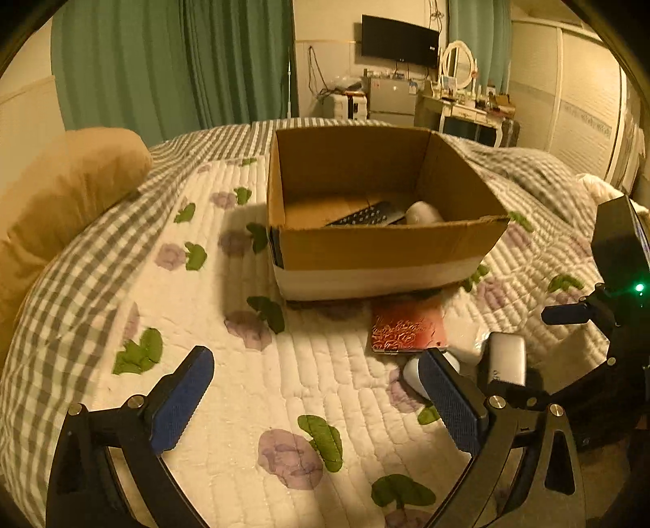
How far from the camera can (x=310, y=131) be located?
0.28 m

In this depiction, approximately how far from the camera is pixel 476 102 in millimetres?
1530

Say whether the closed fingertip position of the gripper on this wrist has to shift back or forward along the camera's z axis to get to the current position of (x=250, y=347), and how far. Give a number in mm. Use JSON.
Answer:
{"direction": "forward", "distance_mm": 65}

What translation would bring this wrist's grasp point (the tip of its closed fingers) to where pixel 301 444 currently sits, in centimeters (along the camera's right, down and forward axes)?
(-0.9, 8.0, 1.6)

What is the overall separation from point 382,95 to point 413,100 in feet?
0.93

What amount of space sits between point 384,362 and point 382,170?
0.26 m

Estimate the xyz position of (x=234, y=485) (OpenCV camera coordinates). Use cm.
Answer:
(-4.4, 11.4, 9.6)

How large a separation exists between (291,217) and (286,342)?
0.577 feet

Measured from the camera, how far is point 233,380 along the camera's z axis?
0.17 meters

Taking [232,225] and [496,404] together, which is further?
[232,225]

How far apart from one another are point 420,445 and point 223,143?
635mm

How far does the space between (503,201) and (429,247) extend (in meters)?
0.25

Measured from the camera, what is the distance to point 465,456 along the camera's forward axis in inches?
5.43

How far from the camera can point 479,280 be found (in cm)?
26.0

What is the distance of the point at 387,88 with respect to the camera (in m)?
1.47

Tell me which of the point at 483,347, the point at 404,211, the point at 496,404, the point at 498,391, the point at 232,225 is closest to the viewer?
the point at 496,404

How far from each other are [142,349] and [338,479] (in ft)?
0.51

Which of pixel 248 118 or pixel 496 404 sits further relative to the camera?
pixel 248 118

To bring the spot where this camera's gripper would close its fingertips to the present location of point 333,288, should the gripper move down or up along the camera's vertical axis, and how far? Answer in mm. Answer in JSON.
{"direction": "up", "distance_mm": 26}

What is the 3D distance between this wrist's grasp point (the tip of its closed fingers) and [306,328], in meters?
0.10

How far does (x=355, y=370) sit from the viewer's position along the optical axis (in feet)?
0.67

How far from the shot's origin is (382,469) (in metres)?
0.14

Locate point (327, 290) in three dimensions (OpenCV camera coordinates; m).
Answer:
(0.011, 0.011, 0.220)

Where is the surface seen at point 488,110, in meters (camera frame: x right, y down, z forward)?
(1.572, -1.519, 1.458)

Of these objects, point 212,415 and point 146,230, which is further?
point 146,230

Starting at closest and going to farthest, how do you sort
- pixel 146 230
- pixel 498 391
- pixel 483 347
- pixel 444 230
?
pixel 498 391, pixel 444 230, pixel 483 347, pixel 146 230

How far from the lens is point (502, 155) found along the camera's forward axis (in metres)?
0.36
